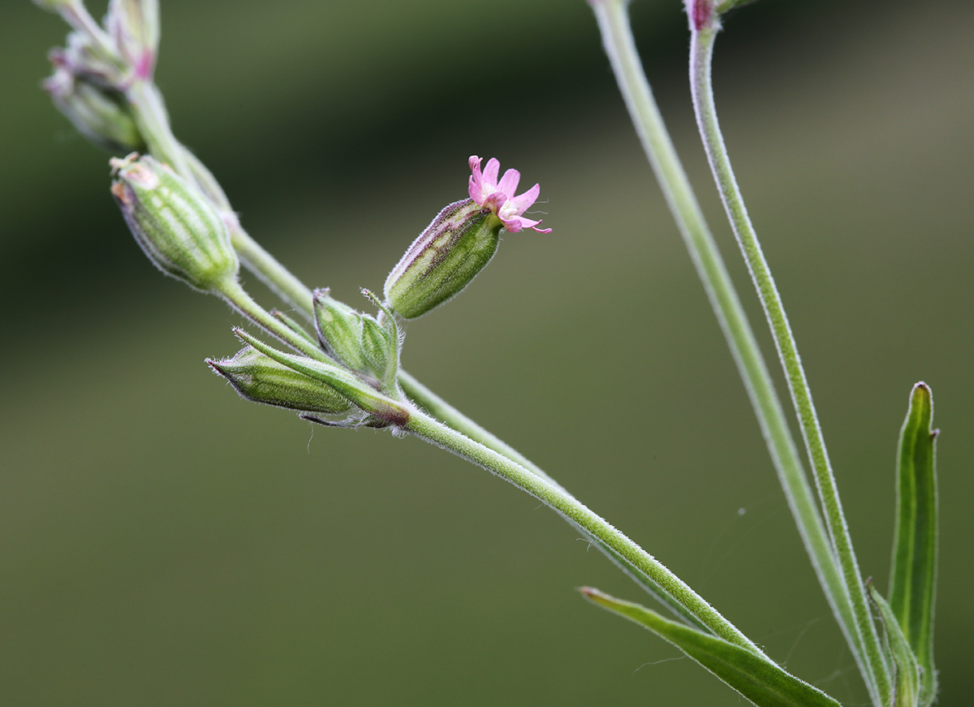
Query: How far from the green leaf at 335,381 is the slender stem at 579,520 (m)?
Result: About 0.017 meters.
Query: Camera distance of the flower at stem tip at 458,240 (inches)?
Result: About 3.1 inches.
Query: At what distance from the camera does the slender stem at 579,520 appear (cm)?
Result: About 6.8 centimeters.
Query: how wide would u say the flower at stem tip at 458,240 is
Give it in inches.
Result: About 0.2 inches.
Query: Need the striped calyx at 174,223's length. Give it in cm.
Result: About 1.2 centimeters.
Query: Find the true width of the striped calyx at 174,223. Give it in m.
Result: About 0.006 meters.
